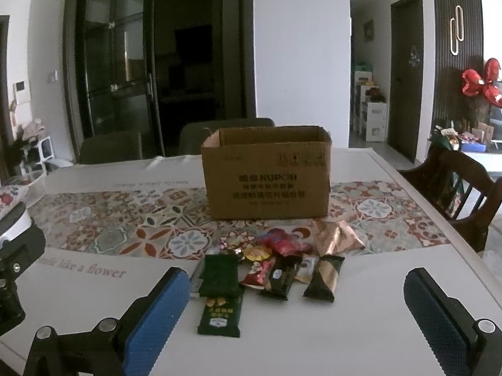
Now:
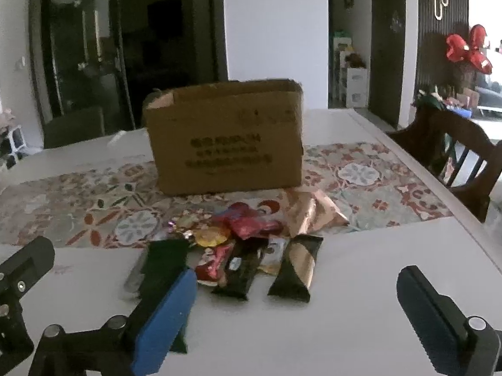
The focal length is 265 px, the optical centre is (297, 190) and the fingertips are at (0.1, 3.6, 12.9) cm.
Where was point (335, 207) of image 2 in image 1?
[354, 234]
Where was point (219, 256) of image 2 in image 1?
[264, 268]
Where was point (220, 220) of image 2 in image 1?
[263, 241]
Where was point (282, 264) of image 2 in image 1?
[314, 276]
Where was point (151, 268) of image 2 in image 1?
[208, 275]
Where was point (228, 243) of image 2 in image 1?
[270, 259]
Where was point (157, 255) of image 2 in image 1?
[212, 266]
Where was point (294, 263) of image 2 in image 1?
[322, 275]
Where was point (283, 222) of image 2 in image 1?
[313, 245]
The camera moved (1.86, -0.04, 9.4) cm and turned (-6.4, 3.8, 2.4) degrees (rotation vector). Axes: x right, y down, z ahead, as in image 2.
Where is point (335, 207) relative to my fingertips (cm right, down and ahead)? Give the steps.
Same point in image 1: (354, 234)
Lens distortion: small
Corrected for the turn = (354, 234) rotated by (6.4, -3.8, -2.4) degrees = (336, 202)
Disparity in y = 202 - 207 = -5 px, too small to triangulate
Depth ≈ 32.8 cm
Right of the camera = (x - centre x) × depth / focal length = (335 - 297) × 32.8 / 265 = 4.7 cm
Down from the camera = (y - centre y) × depth / focal length = (207 - 190) × 32.8 / 265 = 2.1 cm
From the fingertips = (right, down, depth) - fingertips = (4.7, 2.1, 32.8) - (0.1, 3.6, 12.9) = (4.6, -1.5, 19.9) cm
Would the fingertips close on that exact spot? no
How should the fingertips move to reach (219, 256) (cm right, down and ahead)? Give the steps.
Same point in image 1: (264, 268)
Lens distortion: too large to triangulate
Depth ≈ 27.2 cm
Right of the camera ≈ -8.5 cm
Down from the camera ≈ 7.1 cm
From the fingertips = (right, down, depth) - fingertips = (-8.5, 7.1, 27.2) - (0.1, 3.6, 12.9) = (-8.6, 3.5, 14.3) cm
Would the fingertips close on that exact spot? no
